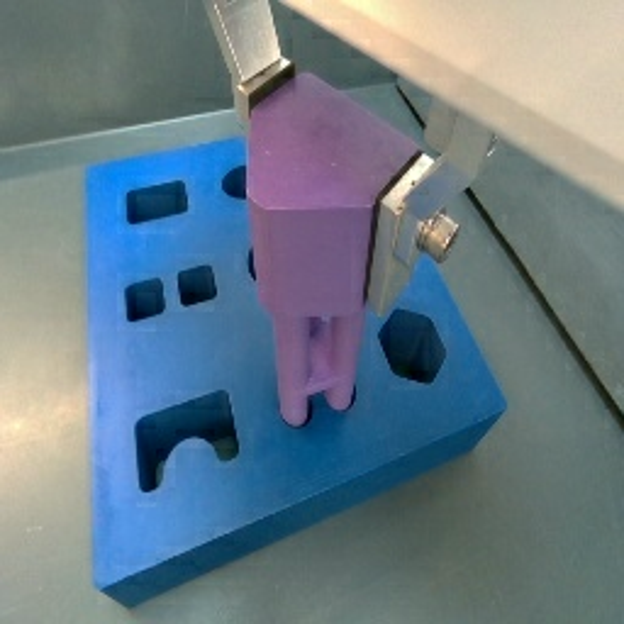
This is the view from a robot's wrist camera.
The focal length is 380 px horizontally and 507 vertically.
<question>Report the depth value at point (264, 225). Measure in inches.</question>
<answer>4.3 inches</answer>
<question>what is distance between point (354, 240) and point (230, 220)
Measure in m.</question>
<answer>0.178 metres</answer>
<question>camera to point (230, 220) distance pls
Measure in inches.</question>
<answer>10.8 inches</answer>
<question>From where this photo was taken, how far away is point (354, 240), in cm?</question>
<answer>11.3 centimetres</answer>
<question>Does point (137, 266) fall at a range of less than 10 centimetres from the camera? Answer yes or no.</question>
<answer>no</answer>
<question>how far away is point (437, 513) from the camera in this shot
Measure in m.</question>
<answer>0.240 metres</answer>
